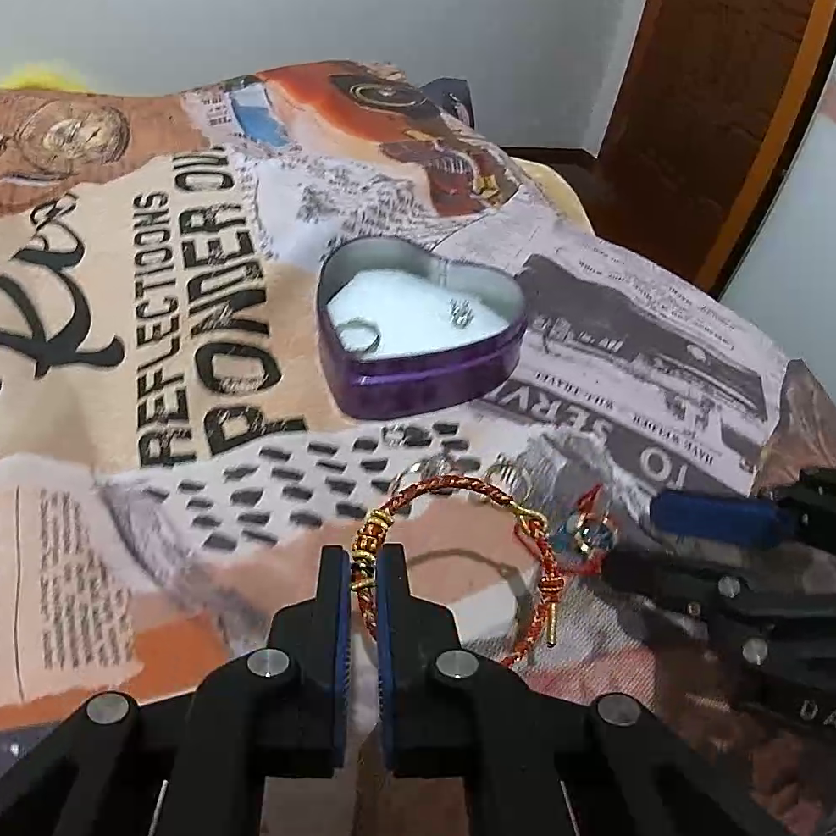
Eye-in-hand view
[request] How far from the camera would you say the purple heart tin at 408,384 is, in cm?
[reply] 21.1
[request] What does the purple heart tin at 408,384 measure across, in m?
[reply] 0.091
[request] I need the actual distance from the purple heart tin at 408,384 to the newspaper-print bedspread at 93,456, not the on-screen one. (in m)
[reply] 0.130
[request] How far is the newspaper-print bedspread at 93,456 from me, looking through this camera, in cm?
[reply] 18.5
